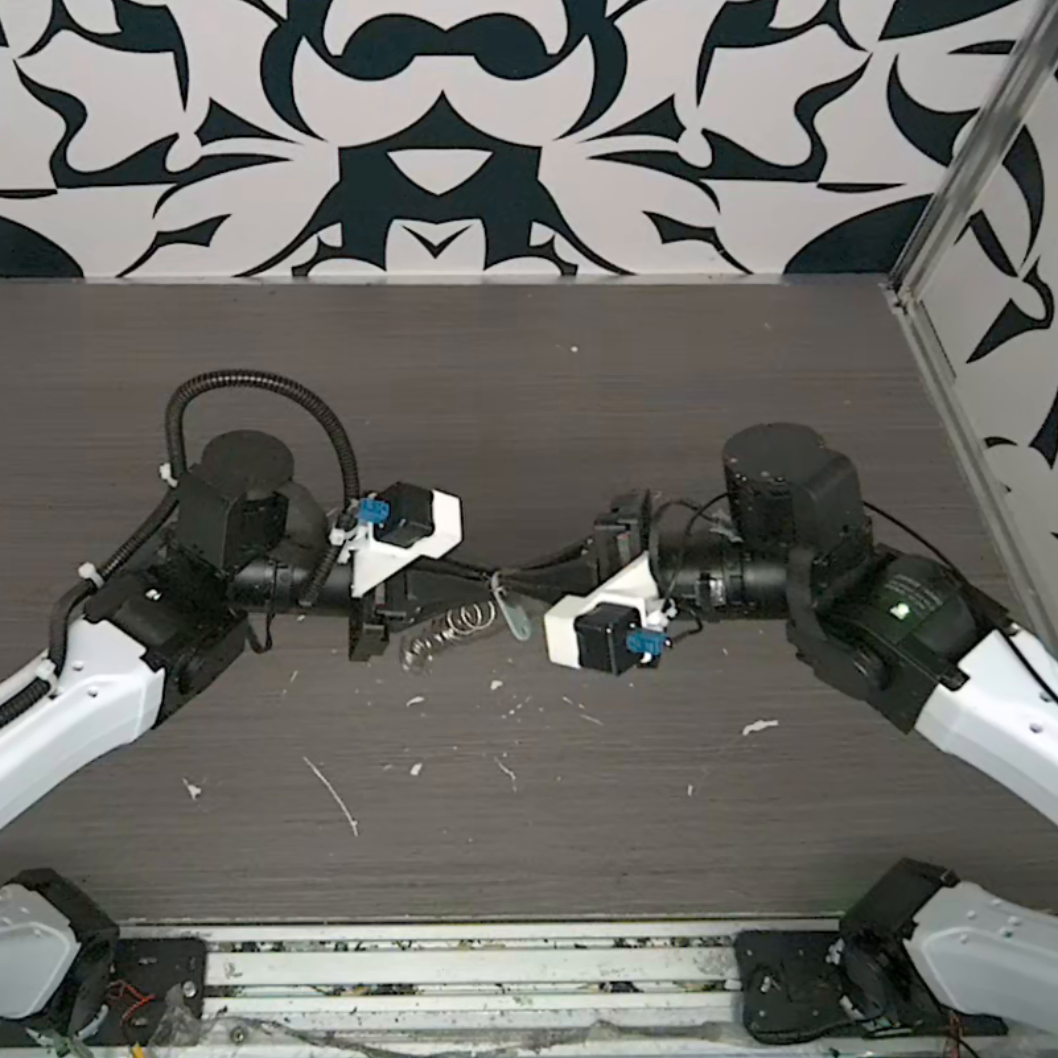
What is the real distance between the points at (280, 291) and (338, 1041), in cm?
77.7
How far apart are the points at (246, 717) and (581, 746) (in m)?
0.297
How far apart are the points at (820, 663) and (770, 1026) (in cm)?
37.4
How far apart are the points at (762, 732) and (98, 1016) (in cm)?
58.6
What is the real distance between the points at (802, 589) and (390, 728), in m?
0.435
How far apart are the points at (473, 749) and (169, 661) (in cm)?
40.0
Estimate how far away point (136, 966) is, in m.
0.759
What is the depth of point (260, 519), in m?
0.606
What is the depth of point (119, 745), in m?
0.560
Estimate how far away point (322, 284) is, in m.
1.269
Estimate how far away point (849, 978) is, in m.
0.686
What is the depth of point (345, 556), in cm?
62.8
